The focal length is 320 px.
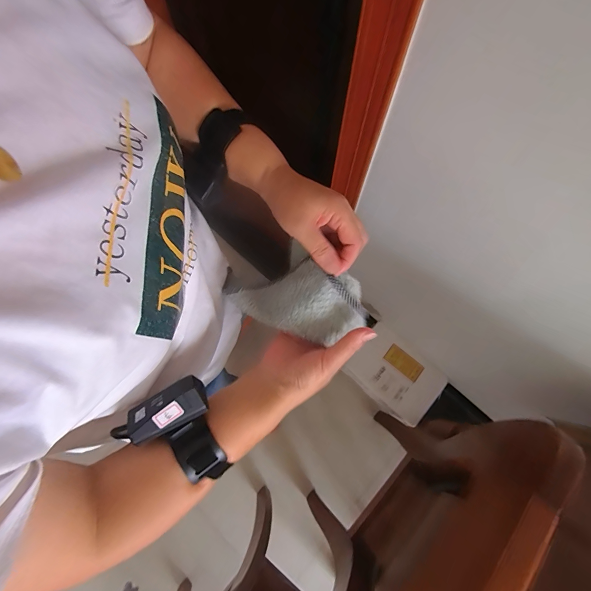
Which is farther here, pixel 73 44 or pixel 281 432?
pixel 281 432

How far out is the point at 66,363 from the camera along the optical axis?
17.3 centimetres

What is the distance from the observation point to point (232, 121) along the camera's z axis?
1.051ft

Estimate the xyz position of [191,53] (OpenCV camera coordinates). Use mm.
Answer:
(-104, -244, 319)

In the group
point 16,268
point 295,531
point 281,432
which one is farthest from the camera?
point 281,432

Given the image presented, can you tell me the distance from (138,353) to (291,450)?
1206 mm

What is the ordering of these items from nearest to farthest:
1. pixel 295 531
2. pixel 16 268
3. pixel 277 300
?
pixel 16 268, pixel 277 300, pixel 295 531

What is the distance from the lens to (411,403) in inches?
42.66

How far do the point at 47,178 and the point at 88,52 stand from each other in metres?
0.087

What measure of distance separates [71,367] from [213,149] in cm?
24.9

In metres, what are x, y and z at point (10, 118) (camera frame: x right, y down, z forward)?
(-0.142, -0.088, 0.158)

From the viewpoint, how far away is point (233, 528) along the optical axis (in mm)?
1140

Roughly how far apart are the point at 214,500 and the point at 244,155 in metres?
1.290

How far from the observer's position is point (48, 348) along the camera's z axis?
0.534ft

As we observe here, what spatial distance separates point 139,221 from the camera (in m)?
0.214

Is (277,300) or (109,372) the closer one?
(109,372)

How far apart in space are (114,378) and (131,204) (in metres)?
0.114

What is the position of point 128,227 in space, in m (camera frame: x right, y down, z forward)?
(-0.109, -0.044, 0.207)

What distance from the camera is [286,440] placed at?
1287 millimetres

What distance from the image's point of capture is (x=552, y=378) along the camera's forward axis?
0.973 metres

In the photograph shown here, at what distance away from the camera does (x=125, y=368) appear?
0.206m

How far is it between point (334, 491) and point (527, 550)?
3.269ft

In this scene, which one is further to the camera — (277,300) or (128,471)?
(277,300)
